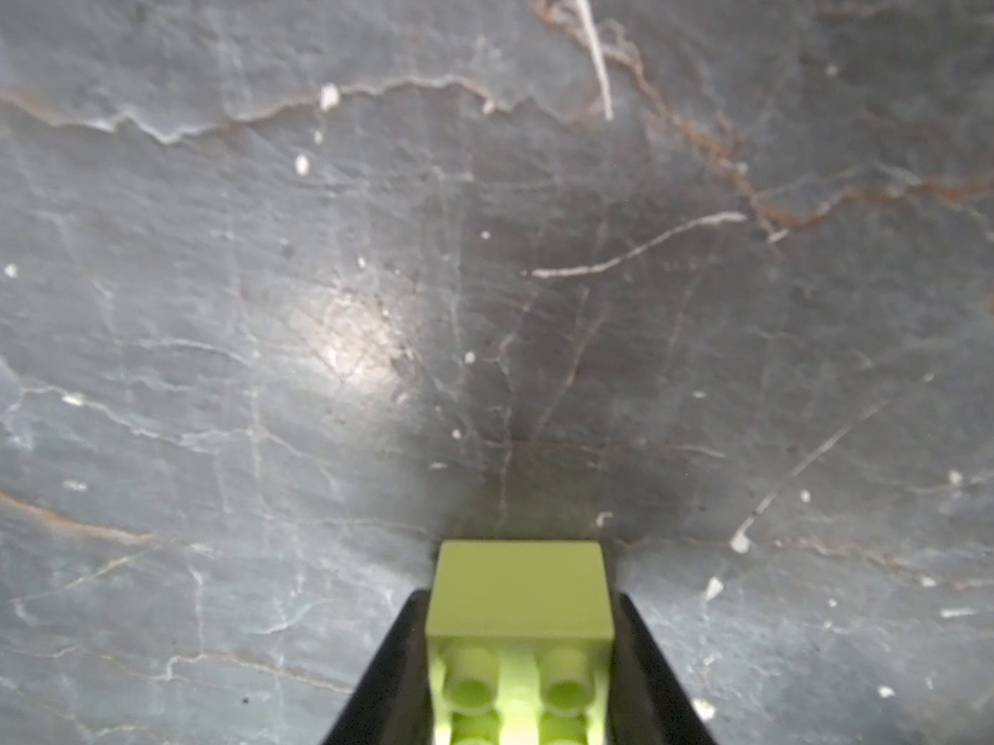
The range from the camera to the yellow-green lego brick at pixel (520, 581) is 9 centimetres.
